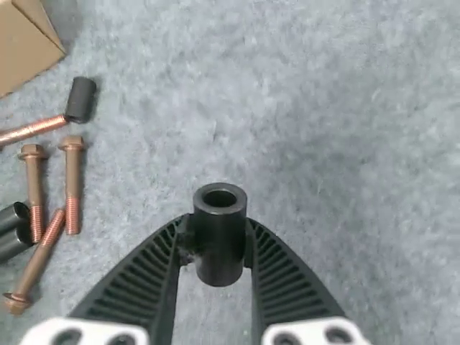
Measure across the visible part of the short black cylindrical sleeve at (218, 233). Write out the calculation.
Actual size ≈ 1.7 cm
Endpoints: (195, 233), (245, 235)
Size in the image = sqrt((245 - 195)^2 + (235 - 233)^2) = 50 px
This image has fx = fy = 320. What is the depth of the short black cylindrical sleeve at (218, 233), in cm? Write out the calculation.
Depth = focal length * actual size / size in the image = 320 * 1.7 / 50 = 10.9 cm
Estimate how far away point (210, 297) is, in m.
0.22
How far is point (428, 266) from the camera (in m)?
0.21
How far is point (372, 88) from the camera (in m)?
0.24
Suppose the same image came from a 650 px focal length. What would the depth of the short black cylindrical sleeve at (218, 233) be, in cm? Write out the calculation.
Depth = focal length * actual size / size in the image = 650 * 1.7 / 50 = 22.1 cm
